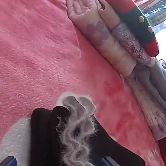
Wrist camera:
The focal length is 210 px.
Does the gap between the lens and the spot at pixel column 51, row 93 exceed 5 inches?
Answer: Yes.
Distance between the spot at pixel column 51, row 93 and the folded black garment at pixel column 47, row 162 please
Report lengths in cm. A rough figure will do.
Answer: approx 9 centimeters
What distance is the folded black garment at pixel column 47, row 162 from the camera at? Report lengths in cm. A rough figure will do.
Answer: It's roughly 15 centimeters from the lens.
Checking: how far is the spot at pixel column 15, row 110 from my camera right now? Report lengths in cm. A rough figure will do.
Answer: Depth: 17 centimeters.
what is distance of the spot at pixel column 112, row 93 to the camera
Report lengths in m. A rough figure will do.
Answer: 0.40 meters or so.
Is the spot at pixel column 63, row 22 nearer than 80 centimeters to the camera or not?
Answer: Yes.
